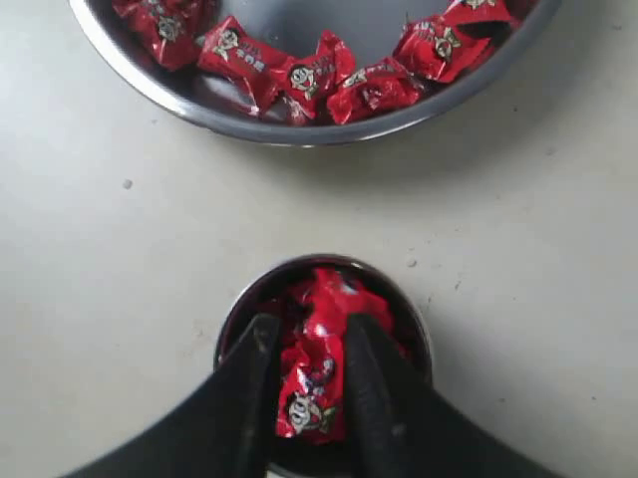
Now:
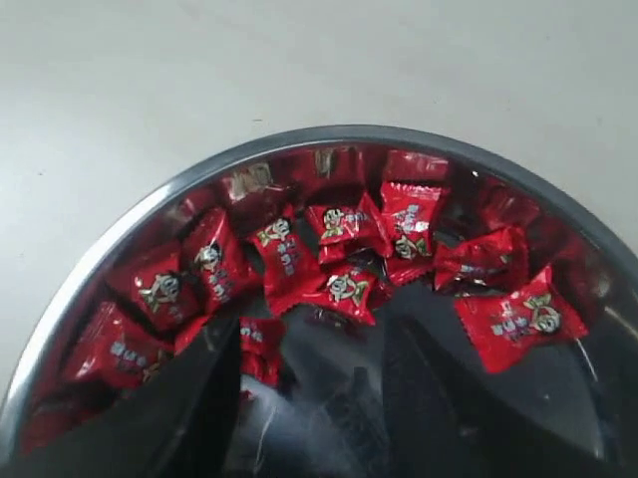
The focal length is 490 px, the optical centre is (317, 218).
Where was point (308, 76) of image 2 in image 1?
out of view
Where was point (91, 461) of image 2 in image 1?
on the gripper
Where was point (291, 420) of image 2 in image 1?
out of view
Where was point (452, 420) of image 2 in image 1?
on the gripper
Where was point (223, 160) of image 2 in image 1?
out of view
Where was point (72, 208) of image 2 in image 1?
out of view
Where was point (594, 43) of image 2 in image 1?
out of view
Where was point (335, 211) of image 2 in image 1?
out of view
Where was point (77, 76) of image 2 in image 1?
out of view
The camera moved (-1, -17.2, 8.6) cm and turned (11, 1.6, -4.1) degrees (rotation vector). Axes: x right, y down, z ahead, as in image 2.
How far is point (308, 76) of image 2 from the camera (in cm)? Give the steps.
Same point in image 1: out of view, so can't triangulate
Depth ≈ 24.9 cm
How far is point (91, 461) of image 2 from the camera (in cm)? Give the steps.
Same point in image 1: it moves with the camera, so can't triangulate
Depth ≈ 6.0 cm
